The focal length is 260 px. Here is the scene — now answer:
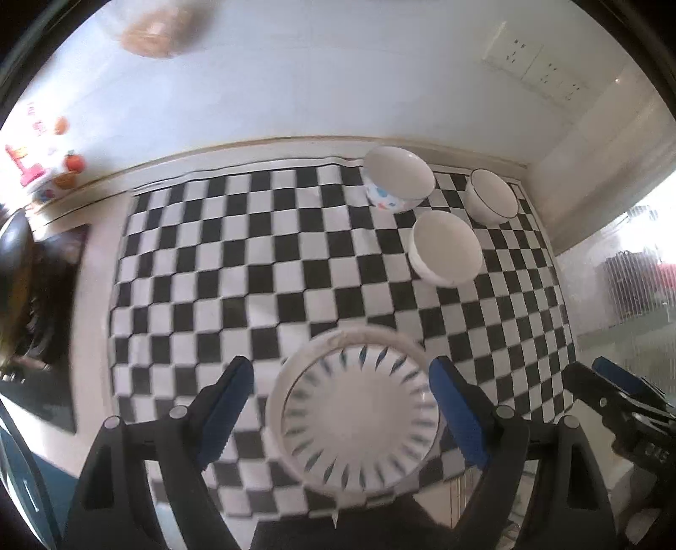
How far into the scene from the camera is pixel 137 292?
12.49 inches

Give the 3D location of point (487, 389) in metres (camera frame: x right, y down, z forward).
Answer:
(0.238, 0.164, 0.344)

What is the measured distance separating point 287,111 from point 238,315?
335 millimetres

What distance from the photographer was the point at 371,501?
0.908 feet

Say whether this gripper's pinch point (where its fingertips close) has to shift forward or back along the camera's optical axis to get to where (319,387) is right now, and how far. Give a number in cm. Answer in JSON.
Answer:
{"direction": "forward", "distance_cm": 17.2}

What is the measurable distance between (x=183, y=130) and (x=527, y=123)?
2.261 ft

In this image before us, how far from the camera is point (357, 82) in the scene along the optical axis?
1.048 ft

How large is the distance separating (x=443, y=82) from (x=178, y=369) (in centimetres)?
60.7

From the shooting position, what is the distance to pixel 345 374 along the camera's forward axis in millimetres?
314

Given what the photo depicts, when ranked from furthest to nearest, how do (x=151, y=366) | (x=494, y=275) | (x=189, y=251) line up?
(x=494, y=275) → (x=189, y=251) → (x=151, y=366)

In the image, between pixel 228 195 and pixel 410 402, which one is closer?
pixel 410 402

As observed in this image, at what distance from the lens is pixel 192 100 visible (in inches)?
11.31

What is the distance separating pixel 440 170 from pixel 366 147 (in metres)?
0.166

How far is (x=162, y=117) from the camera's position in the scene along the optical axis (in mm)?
294

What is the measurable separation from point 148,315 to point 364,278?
0.330 meters

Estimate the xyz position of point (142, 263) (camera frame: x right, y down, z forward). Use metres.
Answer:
(-0.315, -0.037, 0.332)

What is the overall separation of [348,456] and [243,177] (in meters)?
0.463

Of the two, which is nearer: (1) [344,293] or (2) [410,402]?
(2) [410,402]

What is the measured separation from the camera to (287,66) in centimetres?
27.6

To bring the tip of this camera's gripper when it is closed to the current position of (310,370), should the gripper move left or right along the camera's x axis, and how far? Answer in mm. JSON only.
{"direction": "left", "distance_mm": 34}

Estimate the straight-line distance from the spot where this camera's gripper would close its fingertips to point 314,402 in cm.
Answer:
19.8

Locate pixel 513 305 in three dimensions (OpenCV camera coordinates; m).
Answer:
(0.322, 0.034, 0.400)

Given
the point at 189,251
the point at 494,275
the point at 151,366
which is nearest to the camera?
the point at 151,366

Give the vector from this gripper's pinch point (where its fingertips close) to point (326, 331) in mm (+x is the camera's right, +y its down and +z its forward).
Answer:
(-15, 25, 210)

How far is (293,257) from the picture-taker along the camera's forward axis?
14.55 inches

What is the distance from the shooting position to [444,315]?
1.227 ft
